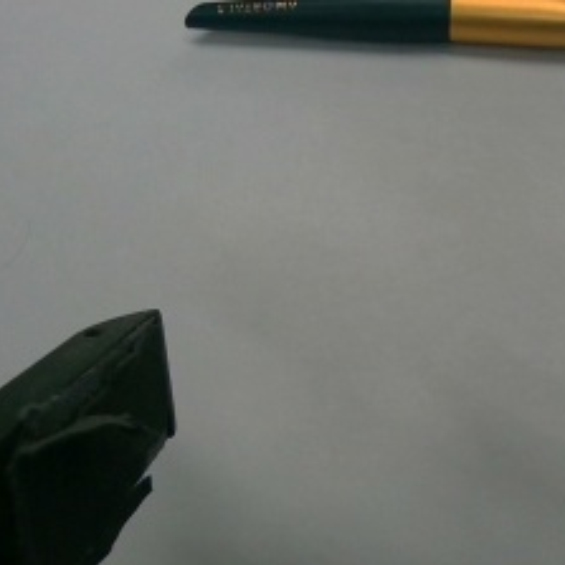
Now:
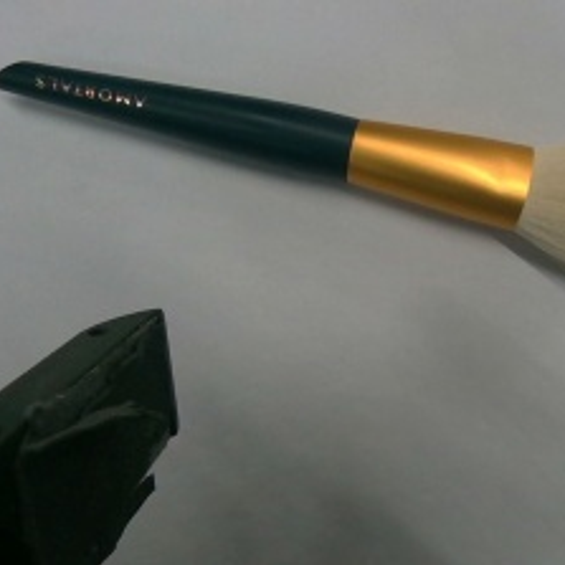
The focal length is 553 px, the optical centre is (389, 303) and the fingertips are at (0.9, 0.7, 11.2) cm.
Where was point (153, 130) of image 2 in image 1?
[301, 35]
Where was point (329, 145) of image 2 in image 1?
[434, 8]
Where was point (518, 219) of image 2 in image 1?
out of view
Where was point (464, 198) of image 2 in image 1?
[543, 25]
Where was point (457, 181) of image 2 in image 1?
[536, 14]
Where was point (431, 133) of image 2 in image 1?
out of view
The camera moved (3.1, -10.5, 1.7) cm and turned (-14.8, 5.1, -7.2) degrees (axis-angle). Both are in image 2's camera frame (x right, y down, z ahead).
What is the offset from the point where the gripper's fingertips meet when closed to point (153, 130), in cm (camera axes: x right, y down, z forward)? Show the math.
Same point in image 1: (301, 35)
Lens distortion: small
With the camera's turn undone = (301, 35) rotated by (14.8, -5.1, 7.2) degrees = (280, -194)
Shift in y = -194 - 130 = -324 px
Pixels from centre = -194 - 303 = -497 px
Depth = (focal length * move down - pixels from centre * move ahead) / shift = (553 * (-10.5) - (-497) * 1.7) / (-324) = (-5806.5 - (-844.9)) / (-324) = -4961.6 / (-324) = 15.3 cm
Right of the camera = (x - centre x) * depth / focal length = (153 - 389) * 15.3 / 553 = -6.5 cm
Down from the camera = (y - centre y) * depth / focal length = (130 - 303) * 15.3 / 553 = -4.8 cm
From the fingertips = (right, down, depth) - fingertips = (-6.5, -4.8, 15.3) - (0.9, 0.7, 11.2) = (-7.4, -5.5, 4.1) cm
Between the fingers? no
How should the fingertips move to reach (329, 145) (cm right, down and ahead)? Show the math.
Same point in image 1: (434, 8)
Lens distortion: small
With the camera's turn undone = (434, 8) rotated by (14.8, -5.1, 7.2) degrees = (442, -200)
Shift in y = -200 - 145 = -345 px
Pixels from centre = -200 - 303 = -503 px
Depth = (focal length * move down - pixels from centre * move ahead) / shift = (553 * (-10.5) - (-503) * 1.7) / (-345) = (-5806.5 - (-855.1)) / (-345) = -4951.4 / (-345) = 14.4 cm
Right of the camera = (x - centre x) * depth / focal length = (329 - 389) * 14.4 / 553 = -1.6 cm
Down from the camera = (y - centre y) * depth / focal length = (145 - 303) * 14.4 / 553 = -4.1 cm
From the fingertips = (right, down, depth) - fingertips = (-1.6, -4.1, 14.4) - (0.9, 0.7, 11.2) = (-2.5, -4.8, 3.2) cm
Between the fingers? no
